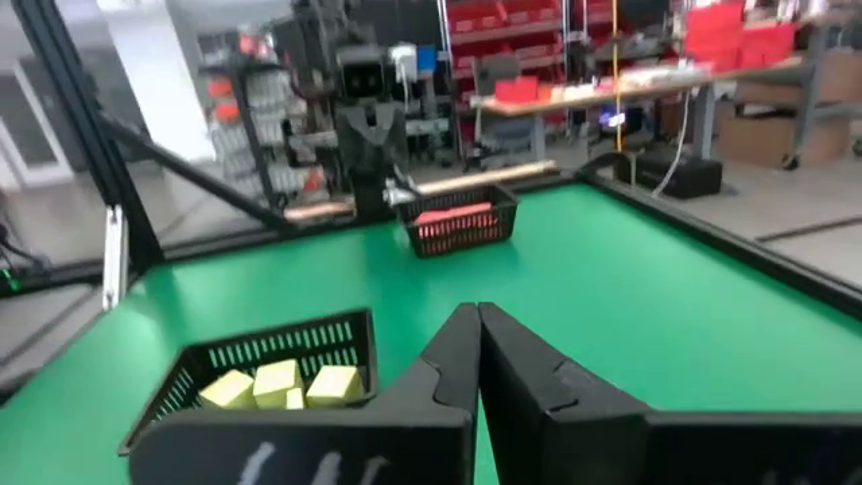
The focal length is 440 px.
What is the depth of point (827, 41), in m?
2.780
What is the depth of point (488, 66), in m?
3.735
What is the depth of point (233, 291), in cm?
55.0
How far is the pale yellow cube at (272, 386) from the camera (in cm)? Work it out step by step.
Actual span ≈ 3.2 cm
Edge pixels: (254, 390), (300, 381)
Span in pixels = √((300 - 254)² + (390 - 381)²) = 47 px
Distance from the camera = focal length × actual span / span in pixels = 440 × 3.2 / 47 = 30.0 cm
